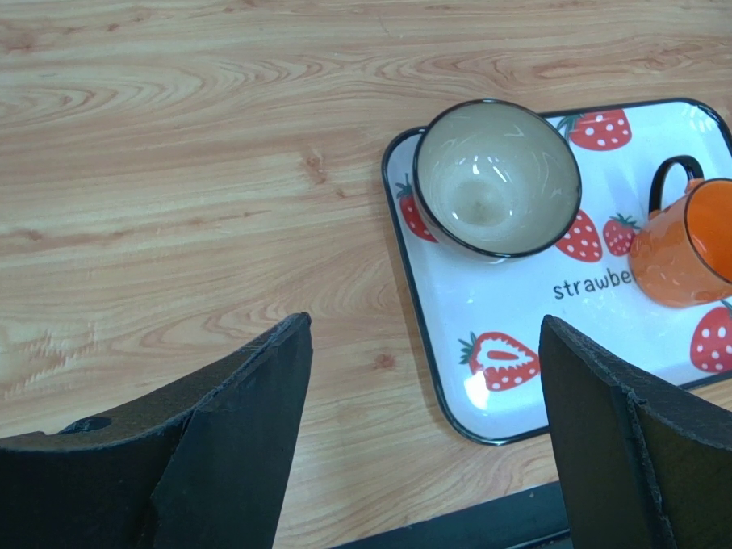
The axial distance from the jaws to the orange mug is 22.1 centimeters.
Looking at the bowl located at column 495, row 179 and the tray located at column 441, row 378, the one closer to the robot's fingers is the tray.
From the hand's current position, the orange mug is to the right.
